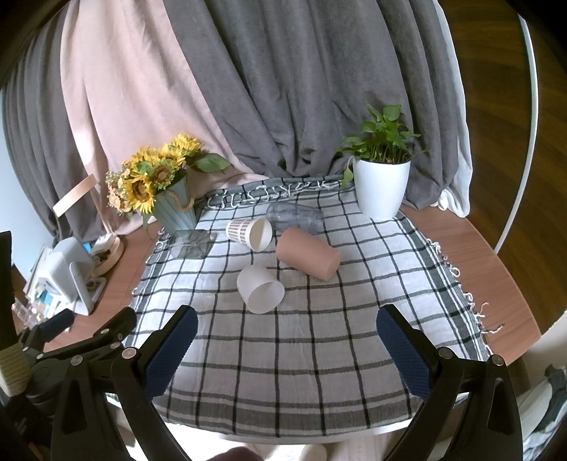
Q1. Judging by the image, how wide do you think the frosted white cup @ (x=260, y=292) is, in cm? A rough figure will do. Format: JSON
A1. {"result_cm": 8}

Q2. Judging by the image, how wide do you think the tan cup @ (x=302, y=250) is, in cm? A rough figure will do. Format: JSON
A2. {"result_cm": 7}

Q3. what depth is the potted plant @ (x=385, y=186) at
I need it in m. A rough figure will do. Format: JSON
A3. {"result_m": 0.43}

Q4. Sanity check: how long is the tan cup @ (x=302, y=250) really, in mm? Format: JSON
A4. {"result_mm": 117}

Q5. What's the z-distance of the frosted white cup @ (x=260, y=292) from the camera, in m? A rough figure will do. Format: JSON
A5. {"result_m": 0.33}

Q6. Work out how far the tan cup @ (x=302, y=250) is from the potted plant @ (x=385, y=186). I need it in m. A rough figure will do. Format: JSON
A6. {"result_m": 0.24}

